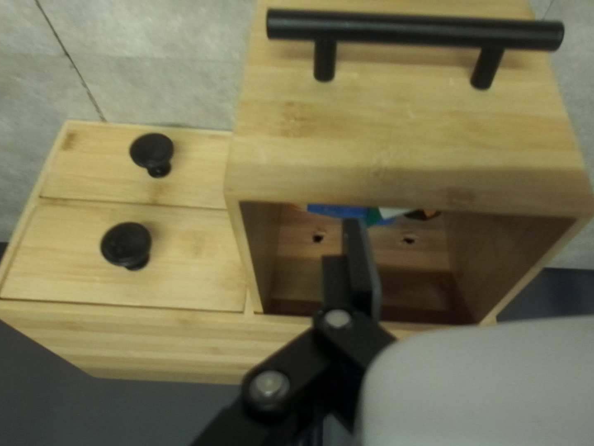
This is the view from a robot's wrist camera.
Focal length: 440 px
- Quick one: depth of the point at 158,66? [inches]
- 12.6 in
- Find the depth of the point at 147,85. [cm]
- 33.6 cm
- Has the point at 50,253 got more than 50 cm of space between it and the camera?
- nope
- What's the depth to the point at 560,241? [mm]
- 197 mm
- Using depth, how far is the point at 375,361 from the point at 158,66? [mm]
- 296 mm
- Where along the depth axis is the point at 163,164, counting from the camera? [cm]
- 33.5 cm
